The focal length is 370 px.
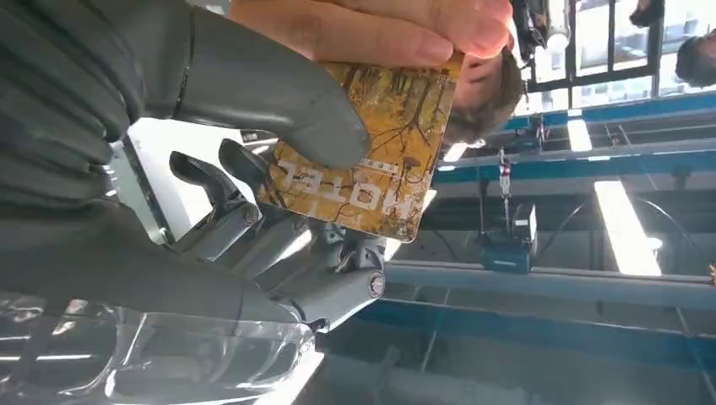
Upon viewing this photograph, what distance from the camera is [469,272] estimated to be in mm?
2436

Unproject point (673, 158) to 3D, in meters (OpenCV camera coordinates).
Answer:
(2.989, -0.449, 3.431)

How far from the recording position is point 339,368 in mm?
2351

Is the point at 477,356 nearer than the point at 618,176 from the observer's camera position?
Yes

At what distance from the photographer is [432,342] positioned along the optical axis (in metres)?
2.380

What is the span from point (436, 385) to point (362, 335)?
0.639 metres

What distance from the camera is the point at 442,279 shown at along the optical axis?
253.7cm

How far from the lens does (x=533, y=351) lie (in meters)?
2.124

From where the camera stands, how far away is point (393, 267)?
2.666 metres

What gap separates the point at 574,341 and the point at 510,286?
47.8cm

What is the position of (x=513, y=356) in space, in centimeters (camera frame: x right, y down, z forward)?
(91.2, 88.9, 213.1)

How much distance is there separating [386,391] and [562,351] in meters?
1.027

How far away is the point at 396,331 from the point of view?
2548mm

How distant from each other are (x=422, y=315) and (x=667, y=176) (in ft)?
9.927

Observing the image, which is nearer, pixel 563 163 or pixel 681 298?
pixel 681 298

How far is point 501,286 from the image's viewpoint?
2370 millimetres

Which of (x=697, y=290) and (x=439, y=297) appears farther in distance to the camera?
(x=439, y=297)

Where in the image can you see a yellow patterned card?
(376, 152)
